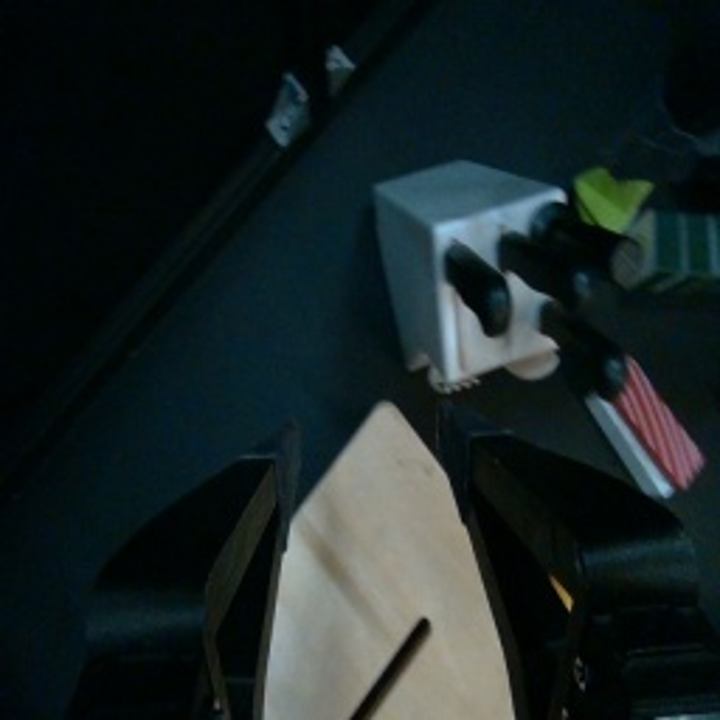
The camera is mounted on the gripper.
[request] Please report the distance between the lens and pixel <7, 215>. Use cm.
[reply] Around 21.8cm
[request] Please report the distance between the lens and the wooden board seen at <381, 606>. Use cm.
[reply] Around 21.9cm
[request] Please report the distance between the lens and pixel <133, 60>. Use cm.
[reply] Around 22.1cm
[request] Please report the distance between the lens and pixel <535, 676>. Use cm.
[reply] Around 9.9cm
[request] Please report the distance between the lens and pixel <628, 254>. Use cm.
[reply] Around 16.3cm
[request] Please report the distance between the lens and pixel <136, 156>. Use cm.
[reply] Around 25.9cm
